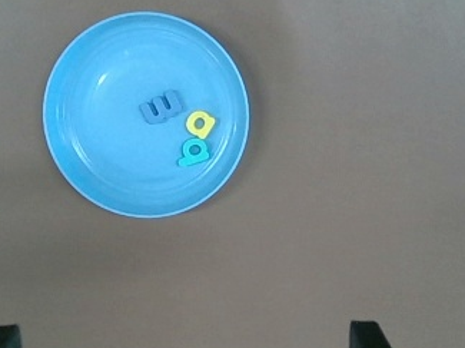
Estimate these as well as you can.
Query: Measure the width of the blue plate at (130, 78) from the image. In inches, please. Return JSON.
Result: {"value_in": 7.8}
Query: Depth estimate for the blue plate at (130, 78), please. In inches, please. Return JSON.
Result: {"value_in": 21.6}
